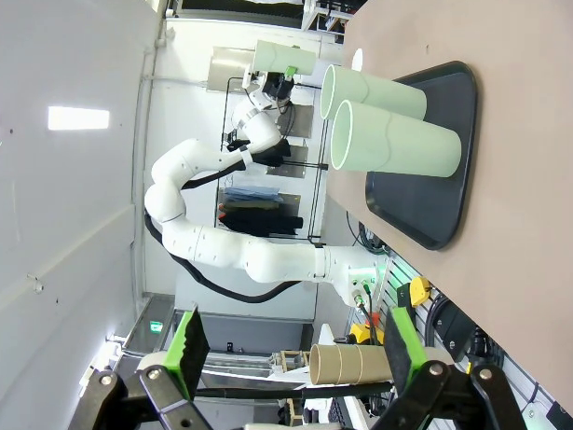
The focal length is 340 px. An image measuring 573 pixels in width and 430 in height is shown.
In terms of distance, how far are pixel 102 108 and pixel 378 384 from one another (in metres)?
3.32

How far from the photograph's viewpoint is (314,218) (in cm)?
438.2

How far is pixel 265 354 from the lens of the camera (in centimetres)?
470.9

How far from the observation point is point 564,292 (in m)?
0.22

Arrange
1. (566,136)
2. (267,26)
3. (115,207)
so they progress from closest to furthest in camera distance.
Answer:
(566,136)
(115,207)
(267,26)

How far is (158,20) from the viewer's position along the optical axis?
385.5 centimetres

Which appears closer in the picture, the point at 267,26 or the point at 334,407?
the point at 334,407

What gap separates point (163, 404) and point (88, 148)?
10.759 ft

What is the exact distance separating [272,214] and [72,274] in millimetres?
2437

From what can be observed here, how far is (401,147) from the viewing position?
0.38 m

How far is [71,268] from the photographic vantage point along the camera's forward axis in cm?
252.6

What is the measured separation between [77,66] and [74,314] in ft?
7.17

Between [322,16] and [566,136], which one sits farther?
[322,16]

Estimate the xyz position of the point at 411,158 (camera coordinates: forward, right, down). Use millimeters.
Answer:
(387, 151, -69)

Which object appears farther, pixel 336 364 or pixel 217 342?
pixel 217 342

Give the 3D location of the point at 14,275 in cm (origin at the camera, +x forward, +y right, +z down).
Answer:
(174.4, -185.3, 40.1)

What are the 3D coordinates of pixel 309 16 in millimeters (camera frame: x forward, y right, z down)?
(2848, 217, -1898)

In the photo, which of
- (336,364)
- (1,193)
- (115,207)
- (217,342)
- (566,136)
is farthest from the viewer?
(217,342)

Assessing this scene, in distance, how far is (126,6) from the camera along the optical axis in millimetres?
2870

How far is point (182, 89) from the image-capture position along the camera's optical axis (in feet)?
13.26

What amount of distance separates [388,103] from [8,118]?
2.24m

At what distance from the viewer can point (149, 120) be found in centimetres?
407.4

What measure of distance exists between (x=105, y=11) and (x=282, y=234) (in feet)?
10.71
